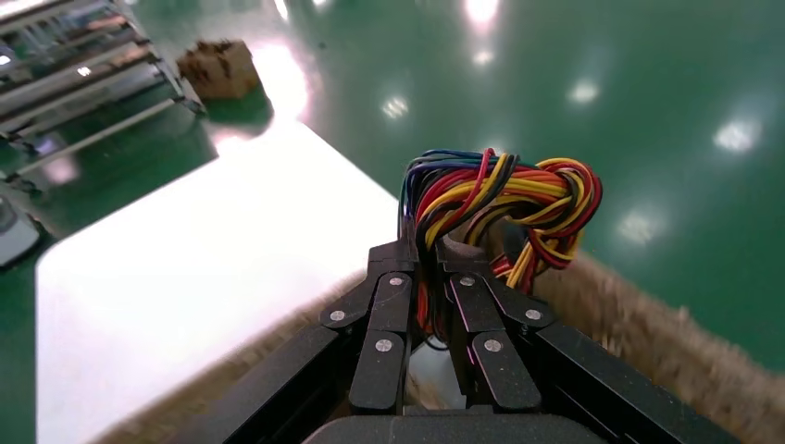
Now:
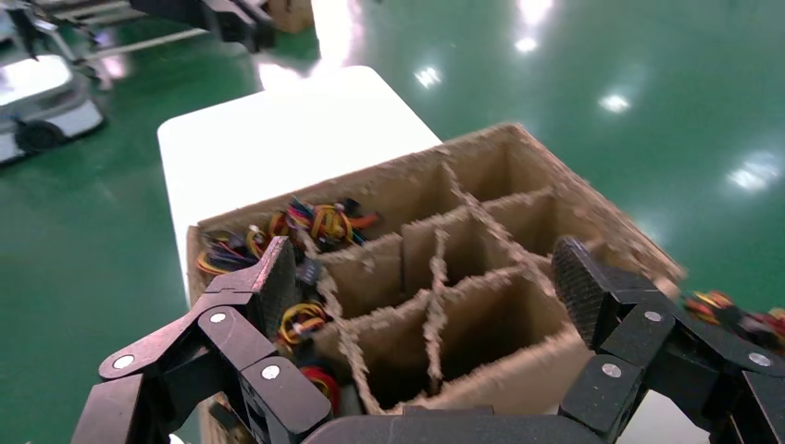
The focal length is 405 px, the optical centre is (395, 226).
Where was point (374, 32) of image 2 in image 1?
[328, 77]
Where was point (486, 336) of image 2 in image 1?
out of view
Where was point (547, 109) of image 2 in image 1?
[522, 118]
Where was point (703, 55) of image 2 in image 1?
[671, 25]
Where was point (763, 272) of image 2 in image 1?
out of view
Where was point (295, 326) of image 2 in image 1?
out of view
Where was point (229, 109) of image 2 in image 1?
[129, 216]
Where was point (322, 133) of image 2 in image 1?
[246, 224]
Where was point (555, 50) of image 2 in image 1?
[515, 54]
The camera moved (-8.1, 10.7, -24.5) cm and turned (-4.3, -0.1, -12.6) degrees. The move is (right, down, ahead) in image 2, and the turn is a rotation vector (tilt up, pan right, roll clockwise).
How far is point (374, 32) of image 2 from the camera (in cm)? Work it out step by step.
Same point in image 1: (328, 77)
Lens distortion: small
Corrected for the turn = (328, 77) rotated by (4.3, 0.1, 12.6) degrees = (365, 30)
Disparity in x = 365 - 374 = -9 px, too small to triangulate
Estimated depth ≈ 274.5 cm
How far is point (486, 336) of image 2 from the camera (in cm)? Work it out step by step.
Same point in image 1: out of view, so can't triangulate
Estimated depth ≈ 45.3 cm
